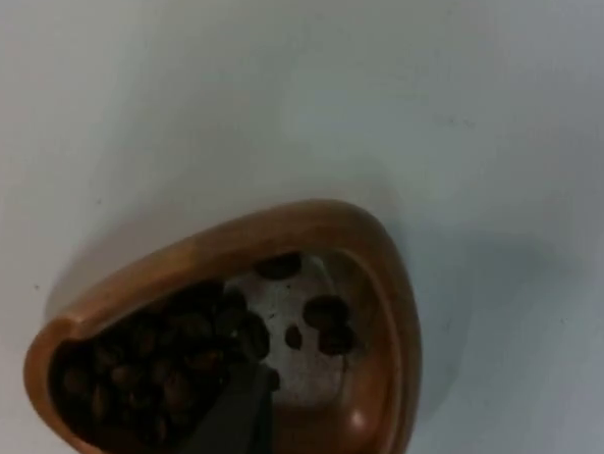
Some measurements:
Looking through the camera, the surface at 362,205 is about 16.3 centimeters away.
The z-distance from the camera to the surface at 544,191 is 16.6 centimeters.
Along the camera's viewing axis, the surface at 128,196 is 15.8 centimeters out.
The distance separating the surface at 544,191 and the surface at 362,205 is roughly 4.8 centimeters.
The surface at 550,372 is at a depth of 17.5 centimeters.
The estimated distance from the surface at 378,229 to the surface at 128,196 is 6.5 centimeters.
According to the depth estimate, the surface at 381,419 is 15.5 centimeters from the camera.
